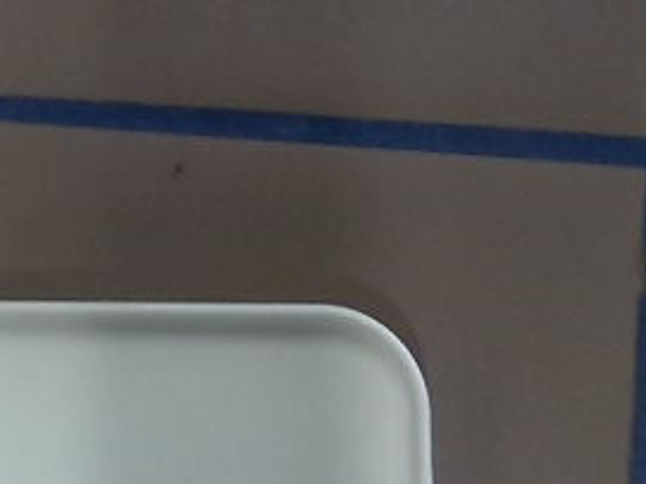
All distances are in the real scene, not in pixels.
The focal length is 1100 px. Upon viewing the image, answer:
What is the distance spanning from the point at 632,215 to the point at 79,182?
0.186 m

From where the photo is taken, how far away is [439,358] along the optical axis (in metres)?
0.380

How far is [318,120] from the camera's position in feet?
1.246

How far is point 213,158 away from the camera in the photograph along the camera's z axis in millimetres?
381

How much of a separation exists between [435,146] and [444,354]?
6.9 centimetres

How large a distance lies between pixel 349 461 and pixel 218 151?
0.371ft

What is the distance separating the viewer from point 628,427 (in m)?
0.378

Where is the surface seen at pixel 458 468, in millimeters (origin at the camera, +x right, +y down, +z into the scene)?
(44, 74, 380)

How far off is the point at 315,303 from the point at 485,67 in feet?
0.321

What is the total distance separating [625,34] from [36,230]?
0.692 feet

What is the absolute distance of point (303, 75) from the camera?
1.245 feet

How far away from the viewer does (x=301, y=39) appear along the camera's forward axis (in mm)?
379

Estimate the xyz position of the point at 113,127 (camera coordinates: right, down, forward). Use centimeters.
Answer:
(-7.4, -4.0, 38.2)

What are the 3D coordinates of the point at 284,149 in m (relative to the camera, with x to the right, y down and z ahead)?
(-0.013, -0.032, 0.380)

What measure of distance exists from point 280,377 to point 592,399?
0.101 metres

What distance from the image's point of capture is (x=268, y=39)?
38.0cm

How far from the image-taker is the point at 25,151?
38.3 centimetres

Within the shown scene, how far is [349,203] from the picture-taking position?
0.380 meters
